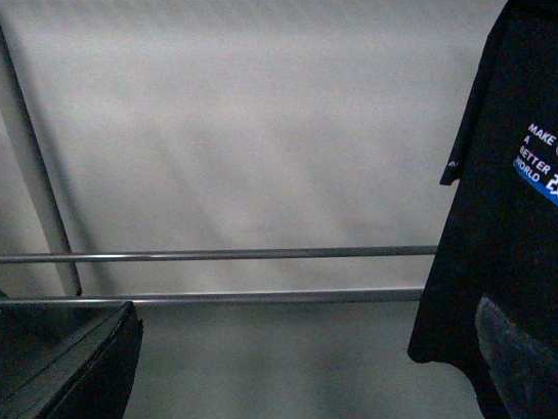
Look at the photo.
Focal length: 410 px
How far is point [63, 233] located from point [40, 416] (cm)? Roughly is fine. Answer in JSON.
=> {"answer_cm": 157}
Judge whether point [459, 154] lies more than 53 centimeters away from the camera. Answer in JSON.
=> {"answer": true}
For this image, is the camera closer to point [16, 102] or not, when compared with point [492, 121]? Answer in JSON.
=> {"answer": false}
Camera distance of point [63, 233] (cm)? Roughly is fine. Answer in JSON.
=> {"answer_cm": 145}
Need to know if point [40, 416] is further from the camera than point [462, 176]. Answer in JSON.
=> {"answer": false}
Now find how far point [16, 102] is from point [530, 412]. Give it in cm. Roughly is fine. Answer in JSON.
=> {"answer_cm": 145}
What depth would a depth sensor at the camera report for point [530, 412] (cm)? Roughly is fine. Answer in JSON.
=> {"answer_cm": 8}
